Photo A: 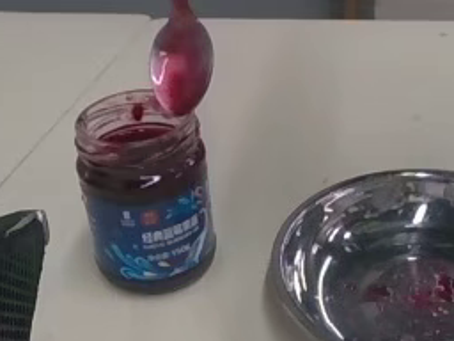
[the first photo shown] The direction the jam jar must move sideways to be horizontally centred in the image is right.
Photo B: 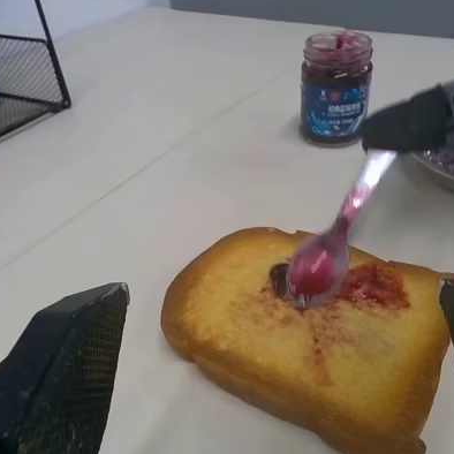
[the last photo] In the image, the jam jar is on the right.
